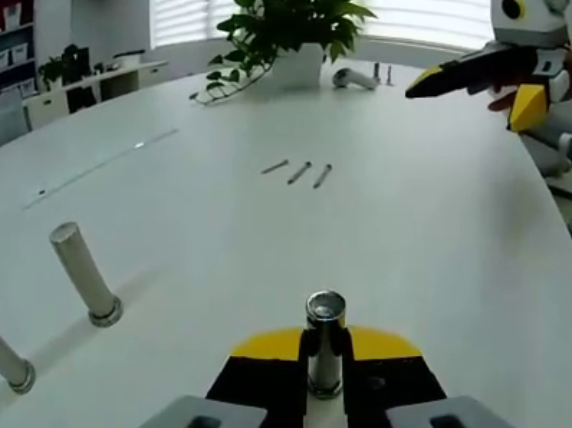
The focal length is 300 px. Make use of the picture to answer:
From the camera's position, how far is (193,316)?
168mm

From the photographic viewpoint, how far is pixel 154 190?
303mm

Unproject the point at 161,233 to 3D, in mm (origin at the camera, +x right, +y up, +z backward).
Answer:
(-104, -17, -239)

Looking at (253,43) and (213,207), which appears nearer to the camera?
(213,207)

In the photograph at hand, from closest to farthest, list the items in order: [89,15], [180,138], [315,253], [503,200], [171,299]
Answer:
[171,299] < [315,253] < [503,200] < [180,138] < [89,15]

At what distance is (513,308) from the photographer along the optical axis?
0.149 meters

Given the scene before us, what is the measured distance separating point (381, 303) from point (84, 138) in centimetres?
60.8

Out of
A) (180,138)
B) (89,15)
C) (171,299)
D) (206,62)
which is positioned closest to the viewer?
(171,299)

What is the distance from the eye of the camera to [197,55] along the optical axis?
9.805 ft

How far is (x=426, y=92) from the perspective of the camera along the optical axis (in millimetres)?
260

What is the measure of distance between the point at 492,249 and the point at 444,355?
11.4cm

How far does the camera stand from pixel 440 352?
0.135 m

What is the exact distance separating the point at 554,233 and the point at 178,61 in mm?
3812

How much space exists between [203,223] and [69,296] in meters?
0.129

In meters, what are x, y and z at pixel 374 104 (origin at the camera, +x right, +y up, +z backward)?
(0.190, 0.240, -0.611)

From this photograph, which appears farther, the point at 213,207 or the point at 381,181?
the point at 381,181

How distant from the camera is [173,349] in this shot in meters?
0.148

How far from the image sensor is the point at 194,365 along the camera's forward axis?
14.0 cm

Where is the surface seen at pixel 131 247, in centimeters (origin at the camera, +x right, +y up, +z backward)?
(-12.6, -2.8, -22.3)

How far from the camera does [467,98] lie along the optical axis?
76.3cm

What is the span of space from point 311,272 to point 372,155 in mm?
218

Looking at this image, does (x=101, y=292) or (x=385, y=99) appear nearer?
(x=101, y=292)

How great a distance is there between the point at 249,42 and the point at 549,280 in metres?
0.745
